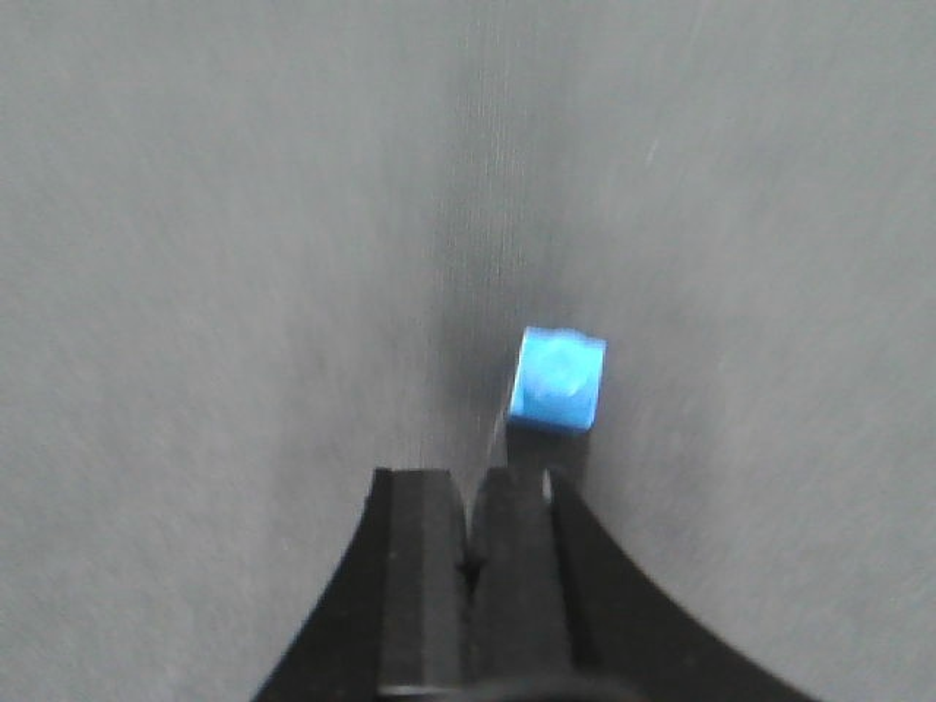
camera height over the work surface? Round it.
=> about 31 cm
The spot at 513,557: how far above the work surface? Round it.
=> about 20 cm
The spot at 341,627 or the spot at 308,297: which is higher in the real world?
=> the spot at 341,627
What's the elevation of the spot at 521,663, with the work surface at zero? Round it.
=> about 22 cm
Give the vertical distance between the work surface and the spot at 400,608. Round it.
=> about 21 cm
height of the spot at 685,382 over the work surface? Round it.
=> about 0 cm
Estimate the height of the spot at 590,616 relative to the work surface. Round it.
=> about 22 cm
